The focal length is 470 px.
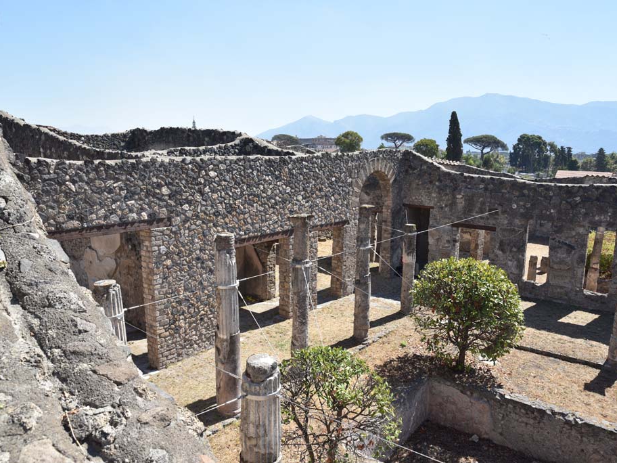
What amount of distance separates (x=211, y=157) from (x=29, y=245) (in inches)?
286

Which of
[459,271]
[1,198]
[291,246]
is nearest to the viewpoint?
[1,198]

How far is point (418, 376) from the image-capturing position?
9079 mm

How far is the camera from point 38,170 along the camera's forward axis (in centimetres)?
768

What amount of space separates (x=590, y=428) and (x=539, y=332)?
4703mm

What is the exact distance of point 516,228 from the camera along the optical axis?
14733mm

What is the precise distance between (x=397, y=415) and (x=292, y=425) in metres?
1.75

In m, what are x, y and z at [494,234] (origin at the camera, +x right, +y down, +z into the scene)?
(6.11, 0.10, 15.21)

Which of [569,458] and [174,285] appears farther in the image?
[174,285]

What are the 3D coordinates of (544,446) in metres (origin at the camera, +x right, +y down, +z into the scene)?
(4.05, 3.69, 7.91)

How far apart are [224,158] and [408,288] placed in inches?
251

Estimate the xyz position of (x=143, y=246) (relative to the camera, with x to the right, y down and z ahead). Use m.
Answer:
(-3.32, 0.29, 9.56)

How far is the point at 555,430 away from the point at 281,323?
23.2 feet

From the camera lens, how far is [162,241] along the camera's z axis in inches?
378

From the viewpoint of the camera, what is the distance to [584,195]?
13.6 metres

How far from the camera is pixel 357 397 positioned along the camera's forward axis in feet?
20.0

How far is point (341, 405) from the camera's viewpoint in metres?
6.13

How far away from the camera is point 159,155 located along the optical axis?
35.1 feet

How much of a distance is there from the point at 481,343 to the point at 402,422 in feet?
7.87

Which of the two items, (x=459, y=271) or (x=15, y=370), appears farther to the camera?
(x=459, y=271)

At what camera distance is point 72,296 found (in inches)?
119

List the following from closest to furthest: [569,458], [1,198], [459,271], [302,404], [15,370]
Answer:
1. [15,370]
2. [1,198]
3. [302,404]
4. [569,458]
5. [459,271]

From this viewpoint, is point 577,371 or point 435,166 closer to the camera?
point 577,371
